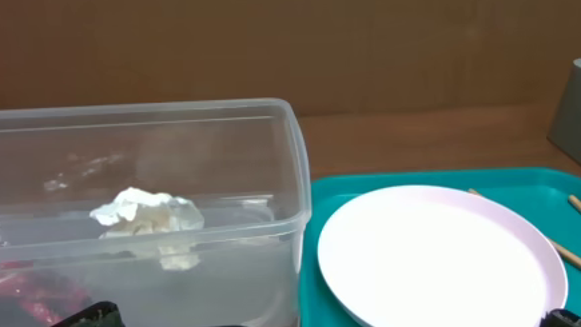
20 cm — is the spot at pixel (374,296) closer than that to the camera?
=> Nope
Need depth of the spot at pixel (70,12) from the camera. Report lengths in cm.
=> 54.6 cm
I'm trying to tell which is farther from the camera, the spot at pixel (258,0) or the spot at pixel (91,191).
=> The spot at pixel (258,0)
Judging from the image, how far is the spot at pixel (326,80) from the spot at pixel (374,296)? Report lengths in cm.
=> 36.2 cm
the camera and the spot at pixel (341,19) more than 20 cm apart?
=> Yep
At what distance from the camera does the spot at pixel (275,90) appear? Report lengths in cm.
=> 60.5 cm
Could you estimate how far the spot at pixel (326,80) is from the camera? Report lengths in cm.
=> 60.2 cm
